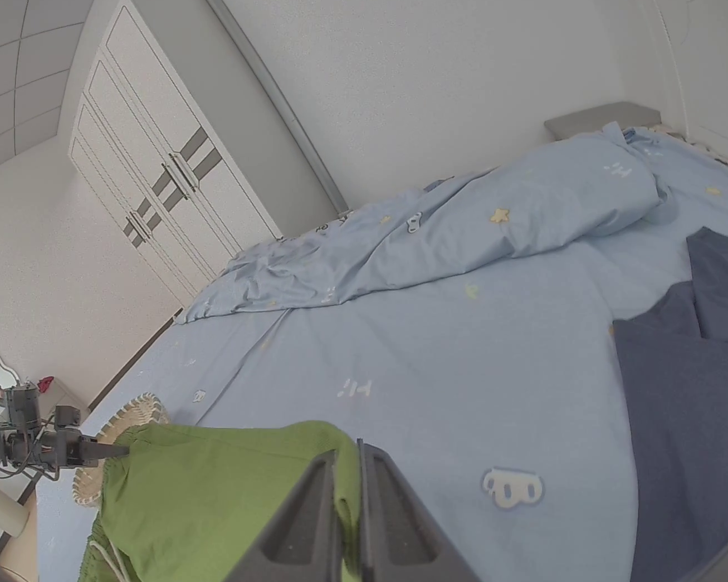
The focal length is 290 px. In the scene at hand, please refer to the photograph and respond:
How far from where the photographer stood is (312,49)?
3.848 feet

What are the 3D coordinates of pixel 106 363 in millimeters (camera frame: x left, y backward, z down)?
(2607, -2205, 717)

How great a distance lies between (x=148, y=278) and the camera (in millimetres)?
2013

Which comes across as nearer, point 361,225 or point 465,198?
point 465,198

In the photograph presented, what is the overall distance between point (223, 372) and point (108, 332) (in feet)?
8.554

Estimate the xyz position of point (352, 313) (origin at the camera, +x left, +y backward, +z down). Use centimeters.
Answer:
(2.1, -53.5, 4.2)

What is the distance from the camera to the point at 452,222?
51.7 cm

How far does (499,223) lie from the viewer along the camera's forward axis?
44.8 centimetres

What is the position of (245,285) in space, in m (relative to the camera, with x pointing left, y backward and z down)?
(0.367, -0.851, -0.019)

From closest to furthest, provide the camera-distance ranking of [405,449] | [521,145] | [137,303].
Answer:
[405,449], [521,145], [137,303]

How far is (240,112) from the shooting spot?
3.931 ft

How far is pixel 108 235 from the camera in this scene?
5.901 feet

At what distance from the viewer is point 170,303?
84.96 inches

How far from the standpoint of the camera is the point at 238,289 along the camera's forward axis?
862 mm

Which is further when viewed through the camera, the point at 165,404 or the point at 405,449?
the point at 165,404

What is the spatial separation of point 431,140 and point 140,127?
4.985 ft

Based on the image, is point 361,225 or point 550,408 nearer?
point 550,408

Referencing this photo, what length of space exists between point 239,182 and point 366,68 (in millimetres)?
813

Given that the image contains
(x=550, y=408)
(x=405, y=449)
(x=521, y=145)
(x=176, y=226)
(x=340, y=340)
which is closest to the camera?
(x=550, y=408)

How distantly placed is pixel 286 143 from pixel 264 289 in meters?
1.036

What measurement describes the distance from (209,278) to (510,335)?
1.882m

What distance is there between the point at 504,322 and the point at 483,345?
0.147 feet

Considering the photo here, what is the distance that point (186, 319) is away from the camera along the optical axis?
1083 mm
